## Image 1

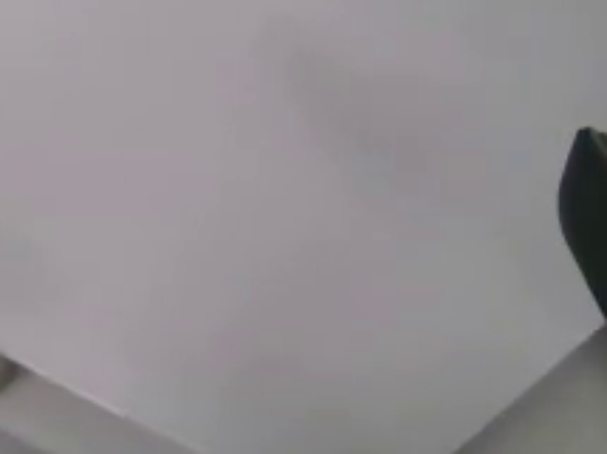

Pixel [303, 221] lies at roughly 15.2 inches from the camera.
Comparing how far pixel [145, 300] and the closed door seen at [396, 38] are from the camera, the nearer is the closed door seen at [396, 38].
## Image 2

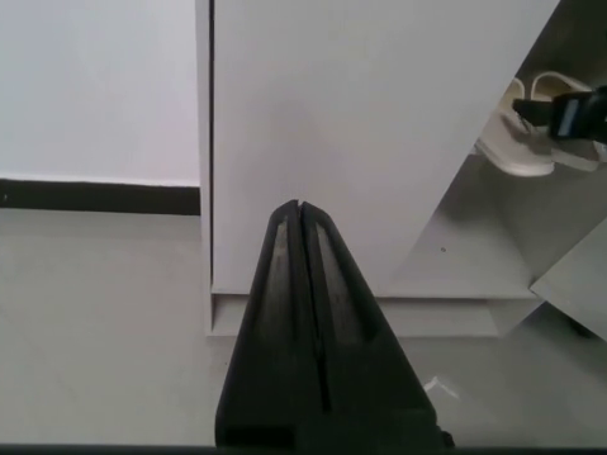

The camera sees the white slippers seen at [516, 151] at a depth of 20.4 inches.
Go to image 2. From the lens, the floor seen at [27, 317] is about 25.9 inches away.
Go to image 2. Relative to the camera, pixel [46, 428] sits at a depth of 22.2 inches.
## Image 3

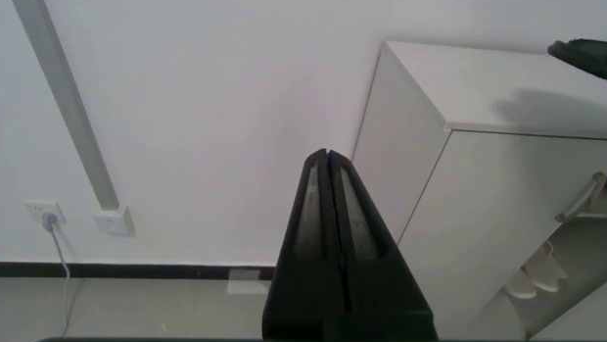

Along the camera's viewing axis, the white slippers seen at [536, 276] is 31.4 inches out.
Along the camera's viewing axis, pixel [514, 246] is 22.6 inches out.
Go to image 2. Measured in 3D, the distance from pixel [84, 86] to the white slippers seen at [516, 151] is 25.1 inches.
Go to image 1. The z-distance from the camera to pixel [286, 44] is 12.5 inches.
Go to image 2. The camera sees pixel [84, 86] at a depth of 25.1 inches.
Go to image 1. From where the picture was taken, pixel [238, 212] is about 15.6 inches away.
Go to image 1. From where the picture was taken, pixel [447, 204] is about 13.9 inches away.
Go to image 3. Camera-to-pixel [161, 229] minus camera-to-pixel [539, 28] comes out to 9.8 inches.
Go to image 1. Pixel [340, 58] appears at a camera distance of 12.4 inches.
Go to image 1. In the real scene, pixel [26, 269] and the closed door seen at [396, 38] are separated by 11.0 inches, point to point.
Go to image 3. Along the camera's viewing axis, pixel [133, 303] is 38.4 inches out.
